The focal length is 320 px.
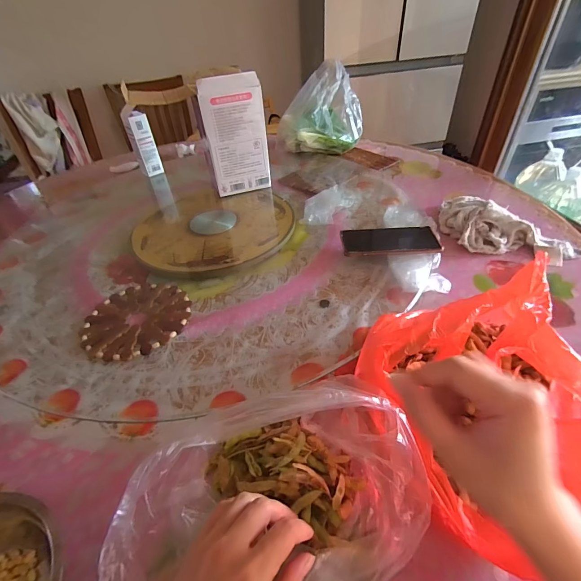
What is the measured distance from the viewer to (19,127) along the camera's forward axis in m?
1.480

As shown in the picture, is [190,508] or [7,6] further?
[7,6]

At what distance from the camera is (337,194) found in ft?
2.379

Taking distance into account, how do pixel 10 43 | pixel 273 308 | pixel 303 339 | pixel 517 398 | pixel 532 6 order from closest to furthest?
pixel 517 398 → pixel 303 339 → pixel 273 308 → pixel 532 6 → pixel 10 43

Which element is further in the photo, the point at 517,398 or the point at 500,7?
the point at 500,7

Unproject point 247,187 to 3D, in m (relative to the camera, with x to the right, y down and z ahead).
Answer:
(-0.099, -0.239, 0.737)

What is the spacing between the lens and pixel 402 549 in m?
0.253

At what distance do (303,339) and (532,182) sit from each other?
1.795 metres

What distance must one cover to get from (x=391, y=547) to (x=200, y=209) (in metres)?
0.673

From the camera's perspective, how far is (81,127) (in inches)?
61.28

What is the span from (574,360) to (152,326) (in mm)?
496

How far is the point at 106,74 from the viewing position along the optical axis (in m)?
1.629

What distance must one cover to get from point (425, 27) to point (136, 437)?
2.576 m

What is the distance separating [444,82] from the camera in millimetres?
1721

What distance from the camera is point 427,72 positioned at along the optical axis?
1.797 meters

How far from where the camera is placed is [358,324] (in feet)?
1.521

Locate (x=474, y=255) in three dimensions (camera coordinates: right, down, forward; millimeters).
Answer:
(327, -62, 567)

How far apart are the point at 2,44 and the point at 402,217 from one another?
187.6cm

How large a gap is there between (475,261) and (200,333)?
0.479 m

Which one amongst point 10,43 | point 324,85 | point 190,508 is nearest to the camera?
point 190,508

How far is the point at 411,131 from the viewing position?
209.7 centimetres

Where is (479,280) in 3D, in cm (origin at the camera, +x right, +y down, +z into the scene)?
(31.1, -1.6, 52.4)

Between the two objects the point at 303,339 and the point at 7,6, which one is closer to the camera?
the point at 303,339
